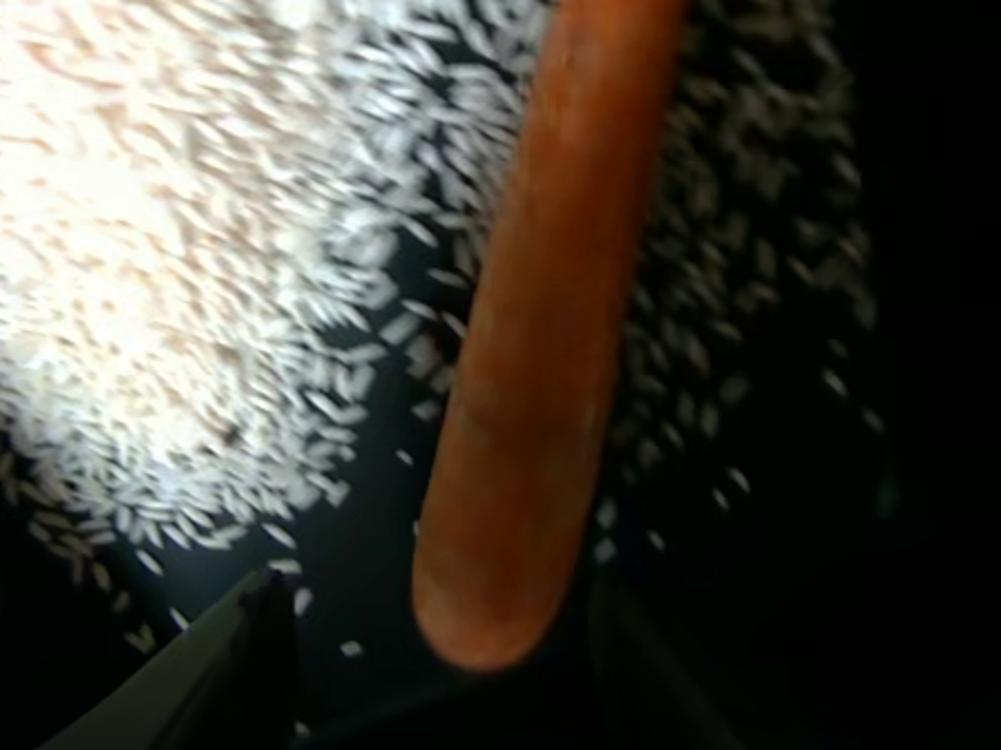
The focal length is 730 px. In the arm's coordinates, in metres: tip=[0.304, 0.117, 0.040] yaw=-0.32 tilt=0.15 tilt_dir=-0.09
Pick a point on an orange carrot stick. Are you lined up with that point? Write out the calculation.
Orange carrot stick: pixel (622, 23)
Spot straight below the gripper: (396, 430)
Error right in the image ~ 0.033 m
Error up in the image ~ 0.071 m
Image right, in the arm's axes = (cos(yaw), sin(yaw)) = (cos(-0.32), sin(-0.32)) = (0.949, -0.315)
Image up, in the arm's axes = (-sin(yaw), cos(yaw)) = (0.315, 0.949)
Move = error right * image right + error up * image up = 0.033 * (0.949, -0.315) + 0.071 * (0.315, 0.949) = (0.054, 0.057) m
Target = tip + move = (0.304, 0.117) + (0.054, 0.057) = (0.358, 0.174) m
Length of the move = sqrt(0.054**2 + 0.057**2) = 0.079 m
Lined up (within 0.02 m)? 0.079 >= 0.02, so no
